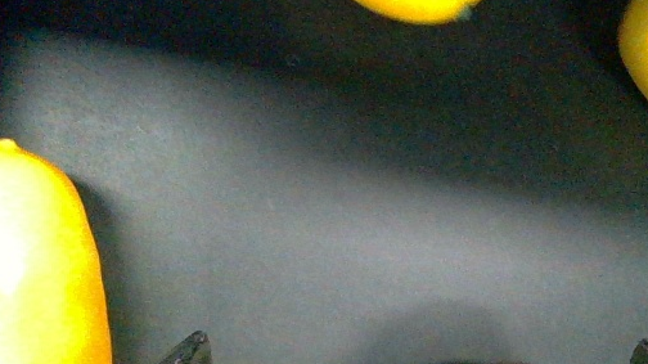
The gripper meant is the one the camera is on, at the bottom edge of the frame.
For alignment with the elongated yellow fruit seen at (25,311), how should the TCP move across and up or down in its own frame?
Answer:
Left: 0.108 metres, then down: 0.020 metres.
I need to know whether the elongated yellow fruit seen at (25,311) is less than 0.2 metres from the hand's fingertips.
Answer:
Yes.
